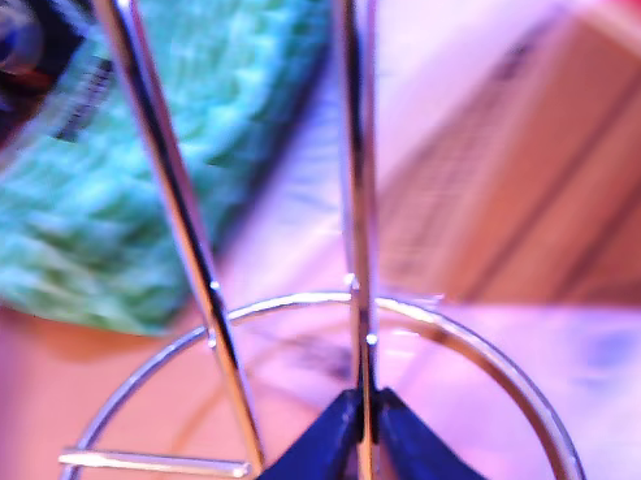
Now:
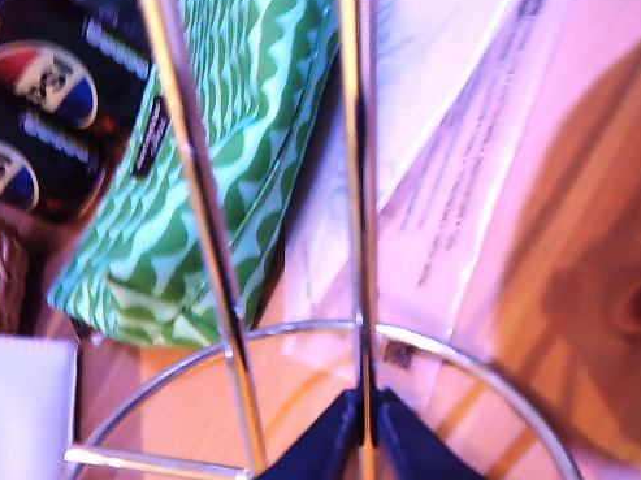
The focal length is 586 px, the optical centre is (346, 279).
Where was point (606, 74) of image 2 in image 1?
[565, 145]
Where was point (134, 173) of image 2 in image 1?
[56, 132]
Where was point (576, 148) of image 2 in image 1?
[534, 203]
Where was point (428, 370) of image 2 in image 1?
hidden
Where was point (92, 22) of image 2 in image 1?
out of view
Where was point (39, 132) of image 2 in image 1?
out of view
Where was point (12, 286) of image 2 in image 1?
out of view
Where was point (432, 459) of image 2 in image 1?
on the gripper
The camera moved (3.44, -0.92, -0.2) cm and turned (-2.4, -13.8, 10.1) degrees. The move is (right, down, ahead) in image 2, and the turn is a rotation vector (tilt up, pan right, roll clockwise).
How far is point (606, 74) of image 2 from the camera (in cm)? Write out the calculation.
Same point in image 1: (565, 145)
Lens distortion: small
Without the rotation = (565, 145) rotated by (2.4, 13.8, -10.1) degrees = (714, 45)
Parallax in x = 714 - 606 = 108 px
Pixels from centre = 714 - 346 = 368 px
Depth = (focal length * move right - pixels from centre * move ahead) / parallax = (586 * 3.44 - 368 * (-0.2)) / 108 = (2015.84 - (-73.6)) / 108 = 2089.44 / 108 = 19.3 cm
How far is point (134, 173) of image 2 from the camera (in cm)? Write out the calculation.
Same point in image 1: (56, 132)
Lens distortion: small
Without the rotation = (56, 132) rotated by (2.4, 13.8, -10.1) degrees = (192, 157)
Parallax in x = 192 - 134 = 58 px
Pixels from centre = 192 - 346 = -154 px
Depth = (focal length * move right - pixels from centre * move ahead) / parallax = (586 * 3.44 - (-154) * (-0.2)) / 58 = (2015.84 - 30.8) / 58 = 1985.04 / 58 = 34.2 cm
